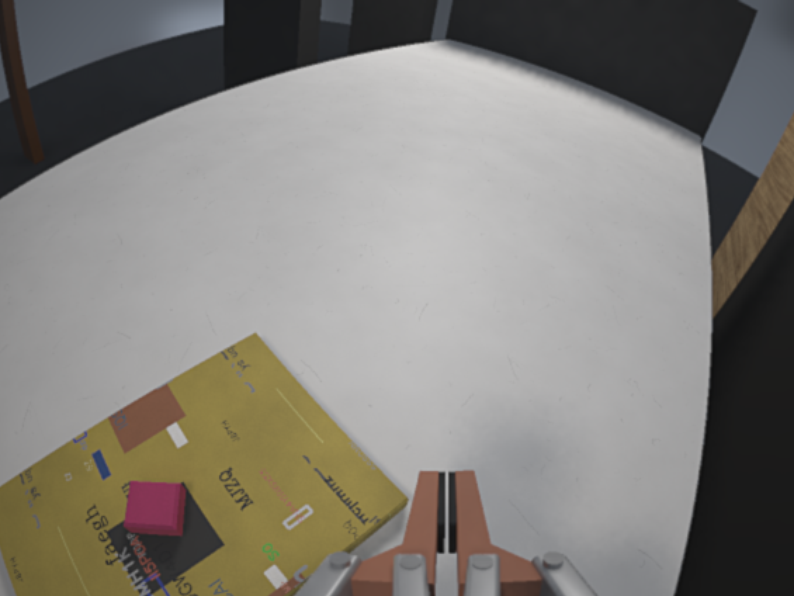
Operator: What is the distance between the camera and the block?
(A) 15.7 cm
(B) 49.5 cm
(C) 27.9 cm
(D) 8.9 cm
Robot: A
Operator: From fingertips to the book, what's the distance?
(A) 10.5 cm
(B) 22.1 cm
Robot: A
Operator: What's the distance between the gripper's fingertips and the point at (239, 257)?
(A) 24.3 cm
(B) 38.8 cm
(C) 62.1 cm
(D) 15.2 cm
Robot: A
Operator: How far must you still advance to be level with the point at (79, 422)?
(A) 5.1 cm
(B) 10.1 cm
Robot: A
Operator: From the wrist camera, does the block show up left or right of the gripper?
(A) left
(B) right
Robot: A
Operator: Required end-effector translation to the point at (500, 246)?
(A) left: 4.4 cm, up: 7.4 cm, forward: 24.6 cm
(B) right: 4.4 cm, down: 7.4 cm, forward: 24.6 cm
(C) left: 4.4 cm, down: 7.4 cm, forward: 24.6 cm
(D) right: 4.4 cm, up: 7.4 cm, forward: 24.6 cm
Robot: D
Operator: From the gripper's perspective, how far above or below its aim is the block?
(A) up: 3.1 cm
(B) down: 3.1 cm
Robot: B
Operator: If I wanted my jaws lined up with the point at (79, 422), how far would I slide sideways?
(A) right: 20.2 cm
(B) left: 20.2 cm
Robot: B
